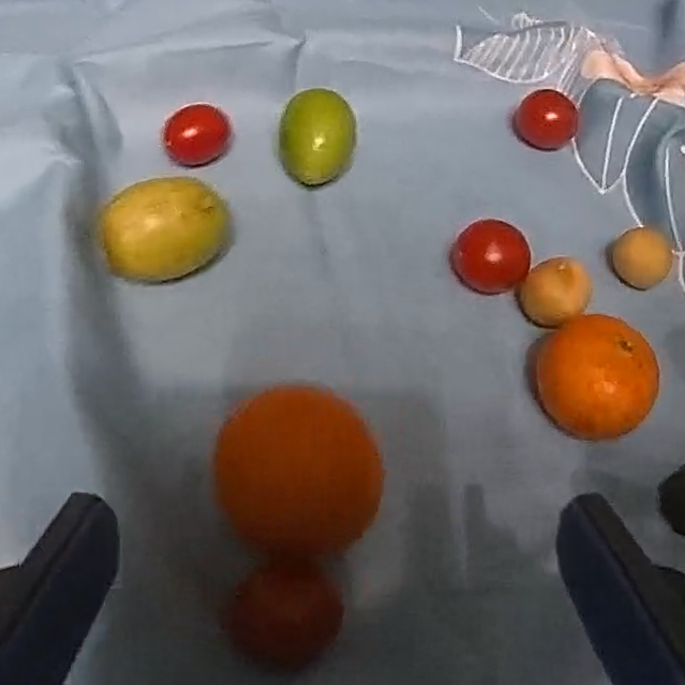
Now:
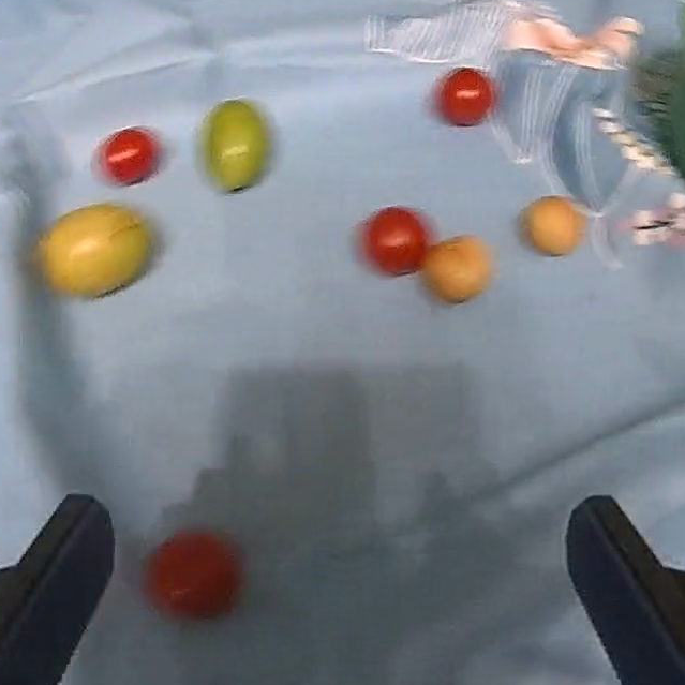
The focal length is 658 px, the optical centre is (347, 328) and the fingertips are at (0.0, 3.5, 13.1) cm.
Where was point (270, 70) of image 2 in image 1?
[349, 65]
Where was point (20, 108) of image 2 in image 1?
[78, 68]
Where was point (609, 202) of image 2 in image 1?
out of view
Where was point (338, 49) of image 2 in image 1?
[420, 54]
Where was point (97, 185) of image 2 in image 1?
[161, 161]
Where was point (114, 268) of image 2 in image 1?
[184, 251]
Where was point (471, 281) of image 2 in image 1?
[572, 305]
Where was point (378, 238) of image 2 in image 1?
[474, 250]
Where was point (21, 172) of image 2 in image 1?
[77, 135]
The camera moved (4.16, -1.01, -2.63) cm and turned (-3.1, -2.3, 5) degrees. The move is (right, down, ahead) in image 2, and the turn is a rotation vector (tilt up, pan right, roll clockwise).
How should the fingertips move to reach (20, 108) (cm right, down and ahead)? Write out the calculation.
In image 1: (78, 68)
Lens distortion: too large to triangulate
Depth ≈ 27.8 cm
Right of the camera ≈ -15.8 cm
Down from the camera ≈ -10.7 cm
Offset = (right, down, depth) - fingertips = (-15.8, -10.7, 27.8) - (0.0, 3.5, 13.1) = (-15.8, -14.2, 14.7) cm
Between the fingers? no
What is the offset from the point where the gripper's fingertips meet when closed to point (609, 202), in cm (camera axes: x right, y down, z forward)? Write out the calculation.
In image 1: out of view, so can't triangulate
Depth ≈ 28.6 cm
Right of the camera ≈ 12.2 cm
Down from the camera ≈ -5.9 cm
Offset = (right, down, depth) - fingertips = (12.2, -5.9, 28.6) - (0.0, 3.5, 13.1) = (12.2, -9.4, 15.5) cm
Between the fingers? no
